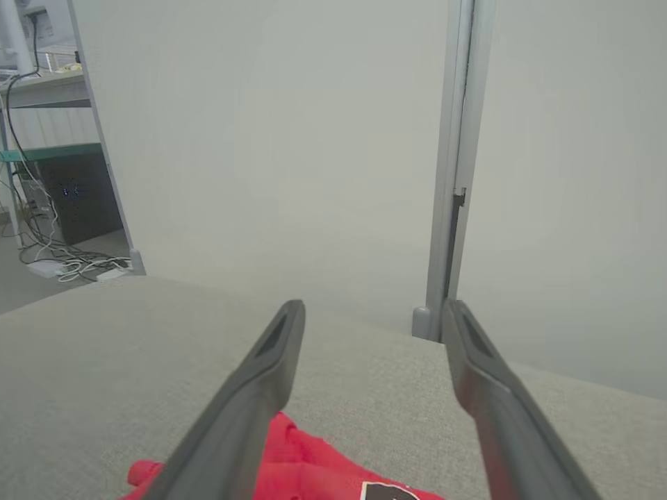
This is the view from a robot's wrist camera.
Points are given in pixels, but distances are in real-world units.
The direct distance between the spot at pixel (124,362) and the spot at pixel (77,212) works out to 2.058m.
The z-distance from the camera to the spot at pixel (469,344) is 0.080m.
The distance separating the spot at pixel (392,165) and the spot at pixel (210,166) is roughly 0.491m.
